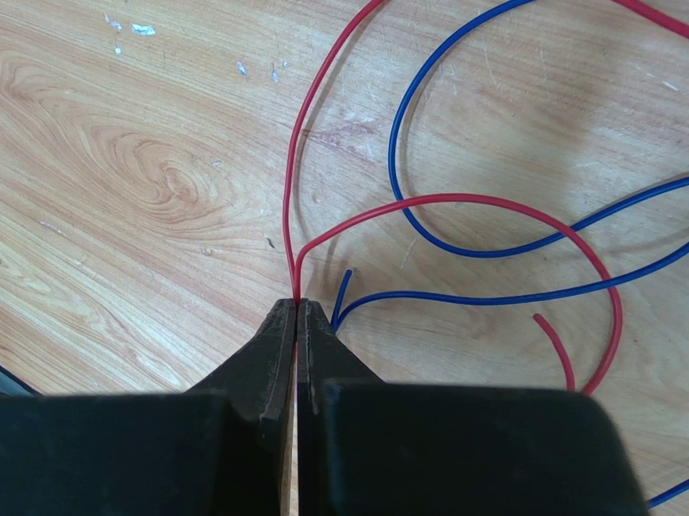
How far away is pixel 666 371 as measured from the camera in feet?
0.417

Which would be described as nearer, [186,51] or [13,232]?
[186,51]

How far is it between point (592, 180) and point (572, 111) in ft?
0.056

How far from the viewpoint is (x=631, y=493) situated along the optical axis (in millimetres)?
32

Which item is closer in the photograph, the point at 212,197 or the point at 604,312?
the point at 604,312

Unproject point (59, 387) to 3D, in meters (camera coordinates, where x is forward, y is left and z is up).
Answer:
(0.238, 0.157, -0.071)

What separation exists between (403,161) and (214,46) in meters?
0.066

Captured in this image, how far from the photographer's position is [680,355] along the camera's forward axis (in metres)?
0.124

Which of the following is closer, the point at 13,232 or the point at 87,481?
the point at 87,481

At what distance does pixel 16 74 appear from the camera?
165 millimetres

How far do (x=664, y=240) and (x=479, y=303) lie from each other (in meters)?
0.045

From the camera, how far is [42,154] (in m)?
0.177

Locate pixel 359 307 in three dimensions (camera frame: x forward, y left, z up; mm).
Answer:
(152, -4, -16)

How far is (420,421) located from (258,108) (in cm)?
12.3

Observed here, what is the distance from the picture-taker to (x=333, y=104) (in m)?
0.129

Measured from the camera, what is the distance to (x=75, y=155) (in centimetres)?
17.0

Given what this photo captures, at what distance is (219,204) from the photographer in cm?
15.5

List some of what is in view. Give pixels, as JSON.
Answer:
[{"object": "blue cable", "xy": [395, 170]}]
